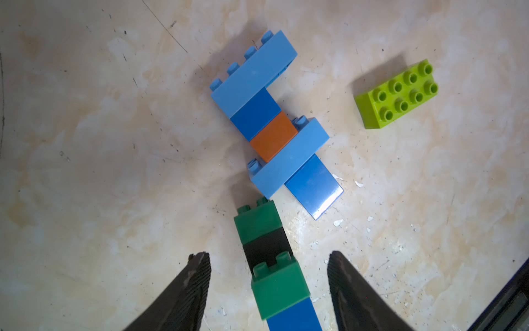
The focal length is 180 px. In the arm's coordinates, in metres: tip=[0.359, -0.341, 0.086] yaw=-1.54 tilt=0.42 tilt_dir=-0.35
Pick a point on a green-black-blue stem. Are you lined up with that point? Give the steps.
Green-black-blue stem: at (279, 283)
Going straight down, the gripper lands at: (258, 231)
Gap right in the picture ≈ 0.009 m
Gap up in the picture ≈ -0.021 m
Picture right, in the arm's axes = (cos(yaw), sin(yaw)) = (cos(-1.54), sin(-1.54)) = (0.031, -1.000)
Picture up, in the arm's axes = (-sin(yaw), cos(yaw)) = (1.000, 0.031)
Move = gap right × picture right + gap up × picture up = 0.009 × (0.031, -1.000) + (-0.021) × (1.000, 0.031) = (-0.021, -0.010) m
Goal = tip + move = (0.359, -0.341) + (-0.021, -0.010) = (0.338, -0.351) m
Length of the move = √((-0.021)² + (-0.010)²) = 0.023 m
Lined up (within 0.02 m)? 0.023 ≥ 0.02, so no
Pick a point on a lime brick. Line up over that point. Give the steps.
Lime brick: at (398, 92)
Going straight down, the gripper lands at: (258, 231)
Gap right in the picture ≈ 0.121 m
Gap up in the picture ≈ 0.096 m
Picture right, in the arm's axes = (cos(yaw), sin(yaw)) = (cos(-1.54), sin(-1.54)) = (0.031, -1.000)
Picture up, in the arm's axes = (-sin(yaw), cos(yaw)) = (1.000, 0.031)
Move = gap right × picture right + gap up × picture up = 0.121 × (0.031, -1.000) + 0.096 × (1.000, 0.031) = (0.100, -0.118) m
Goal = tip + move = (0.359, -0.341) + (0.100, -0.118) = (0.459, -0.459) m
Length of the move = √(0.100² + (-0.118)²) = 0.155 m
Lined up to begin with (within 0.02 m)? 0.155 ≥ 0.02, so no
